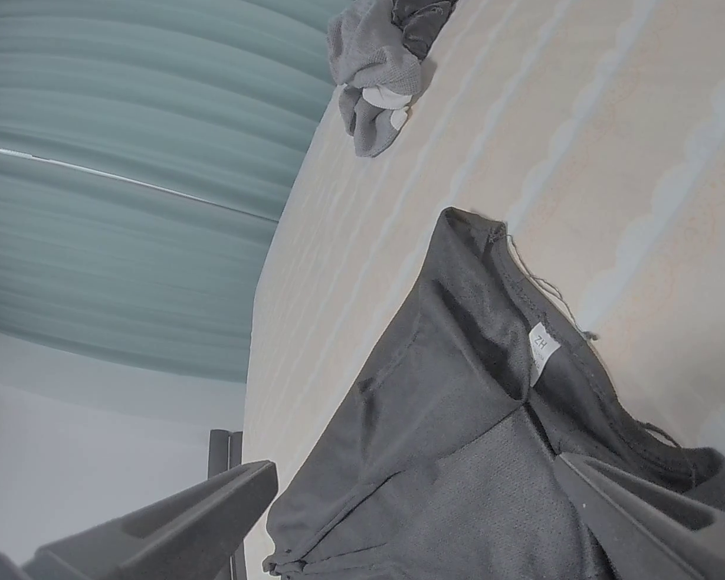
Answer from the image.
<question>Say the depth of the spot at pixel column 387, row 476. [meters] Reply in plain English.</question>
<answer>The range from the camera to the spot at pixel column 387, row 476 is 0.204 m.</answer>
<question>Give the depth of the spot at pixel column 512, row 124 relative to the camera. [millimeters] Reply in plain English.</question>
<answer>The range from the camera to the spot at pixel column 512, row 124 is 187 mm.</answer>
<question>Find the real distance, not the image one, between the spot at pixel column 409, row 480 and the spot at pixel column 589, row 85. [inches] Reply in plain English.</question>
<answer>The Euclidean distance from the spot at pixel column 409, row 480 to the spot at pixel column 589, row 85 measures 11.1 in.</answer>
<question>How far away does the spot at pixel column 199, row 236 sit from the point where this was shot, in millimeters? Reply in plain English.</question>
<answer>The camera is separated from the spot at pixel column 199, row 236 by 1743 mm.</answer>
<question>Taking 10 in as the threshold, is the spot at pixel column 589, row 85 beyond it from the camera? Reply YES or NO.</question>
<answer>NO.</answer>
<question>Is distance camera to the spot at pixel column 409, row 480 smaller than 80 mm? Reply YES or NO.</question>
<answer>NO.</answer>
